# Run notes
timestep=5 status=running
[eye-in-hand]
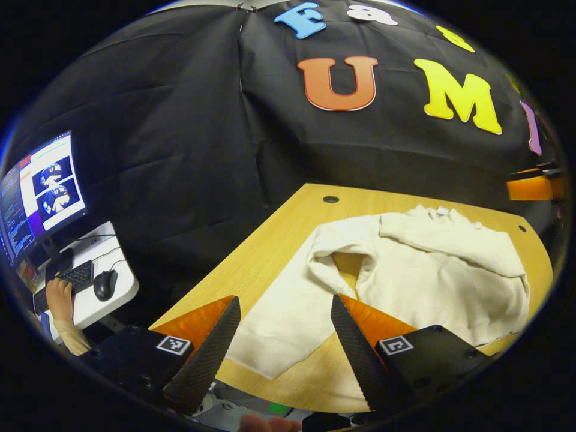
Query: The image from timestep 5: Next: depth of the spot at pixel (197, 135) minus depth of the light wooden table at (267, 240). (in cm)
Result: About 17 cm further away.
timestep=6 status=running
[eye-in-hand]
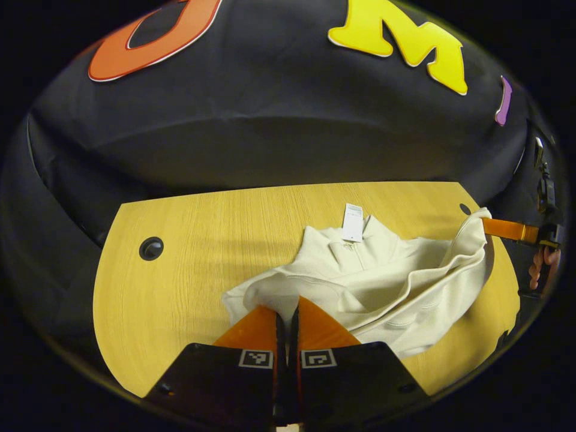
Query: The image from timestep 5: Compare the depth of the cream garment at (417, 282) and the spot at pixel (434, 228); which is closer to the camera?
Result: I'd say the cream garment at (417, 282).
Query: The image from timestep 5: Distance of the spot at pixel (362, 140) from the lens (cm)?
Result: 62 cm, roughly.
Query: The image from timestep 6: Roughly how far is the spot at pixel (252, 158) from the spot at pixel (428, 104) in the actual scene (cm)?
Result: 43 cm or so.
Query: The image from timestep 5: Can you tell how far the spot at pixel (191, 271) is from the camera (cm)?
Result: About 76 cm from the camera.
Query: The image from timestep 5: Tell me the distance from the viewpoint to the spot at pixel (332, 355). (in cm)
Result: Somewhere near 18 cm.
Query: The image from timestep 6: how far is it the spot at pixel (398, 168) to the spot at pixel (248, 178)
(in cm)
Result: Approximately 40 cm.
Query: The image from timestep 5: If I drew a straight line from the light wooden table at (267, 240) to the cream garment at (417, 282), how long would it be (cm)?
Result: About 32 cm apart.
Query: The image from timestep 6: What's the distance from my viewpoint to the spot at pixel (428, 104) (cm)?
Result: 28 cm from the camera.
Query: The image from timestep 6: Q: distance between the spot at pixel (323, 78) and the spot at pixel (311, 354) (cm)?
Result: Somewhere around 38 cm.
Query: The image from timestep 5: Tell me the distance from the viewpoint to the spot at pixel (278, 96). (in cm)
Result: 65 cm from the camera.
